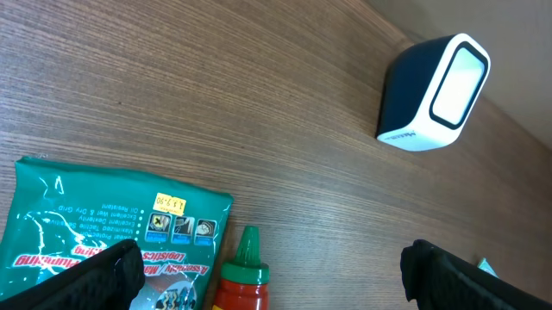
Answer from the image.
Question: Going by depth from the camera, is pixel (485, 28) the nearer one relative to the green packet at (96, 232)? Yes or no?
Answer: No

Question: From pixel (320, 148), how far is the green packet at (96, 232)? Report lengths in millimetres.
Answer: 210 mm

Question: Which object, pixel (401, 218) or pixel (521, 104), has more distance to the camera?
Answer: Pixel (521, 104)

